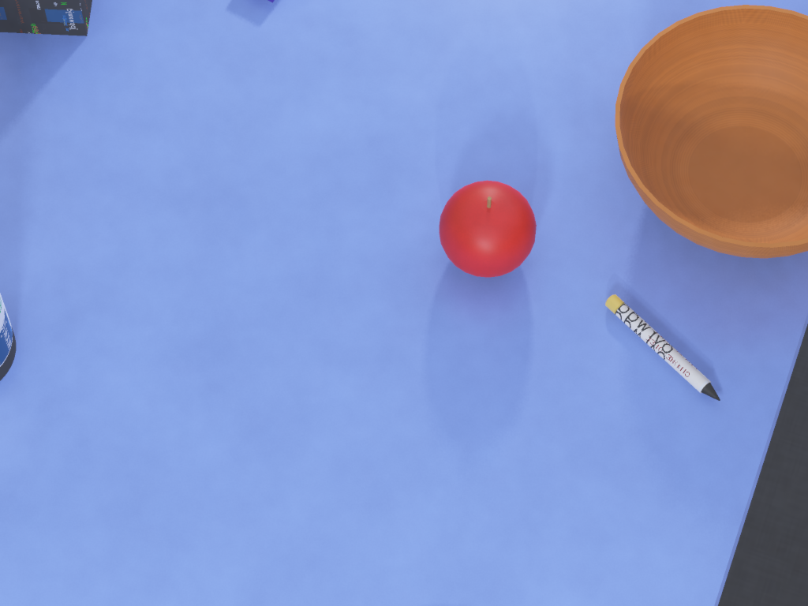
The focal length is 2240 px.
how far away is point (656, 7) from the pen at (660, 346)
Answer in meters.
0.27 m
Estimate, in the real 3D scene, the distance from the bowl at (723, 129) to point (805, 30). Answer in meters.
0.09 m
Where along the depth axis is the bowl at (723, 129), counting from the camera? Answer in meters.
1.50 m
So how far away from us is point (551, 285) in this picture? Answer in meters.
1.45 m
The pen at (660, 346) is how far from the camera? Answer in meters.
1.42 m
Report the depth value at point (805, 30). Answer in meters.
1.48 m
